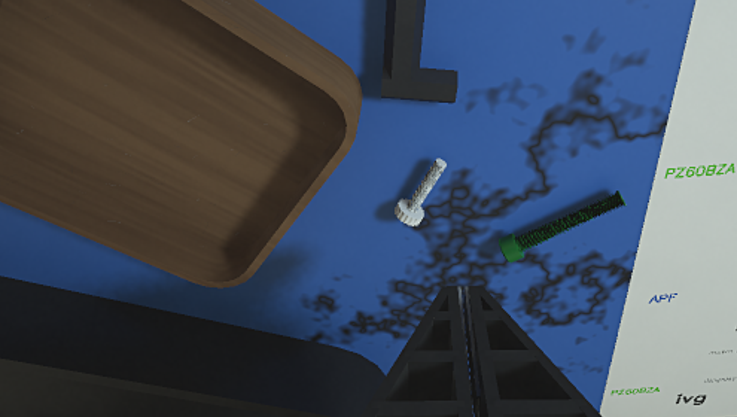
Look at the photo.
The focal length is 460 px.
greater camera distance (the hex key seen at [410, 8], the bolt seen at [411, 206]) - the bolt
point [274, 398] camera distance - 7.2 inches
spatial distance the tray seen at [124, 87] to the bolt seen at [411, 206] - 3.5 inches
